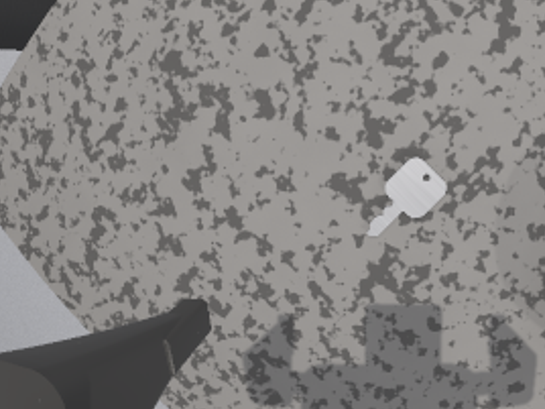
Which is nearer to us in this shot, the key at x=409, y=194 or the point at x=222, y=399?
Looks like the key at x=409, y=194.

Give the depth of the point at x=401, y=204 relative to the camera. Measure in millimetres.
I'd estimate 260 mm.

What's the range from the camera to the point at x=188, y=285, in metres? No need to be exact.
The point at x=188, y=285 sits about 0.31 m away.

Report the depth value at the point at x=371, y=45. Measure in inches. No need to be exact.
10 in.

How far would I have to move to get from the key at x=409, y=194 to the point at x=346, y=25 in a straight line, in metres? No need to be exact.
Just about 0.10 m.

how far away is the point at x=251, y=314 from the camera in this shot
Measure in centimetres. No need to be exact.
I'd estimate 30 cm.

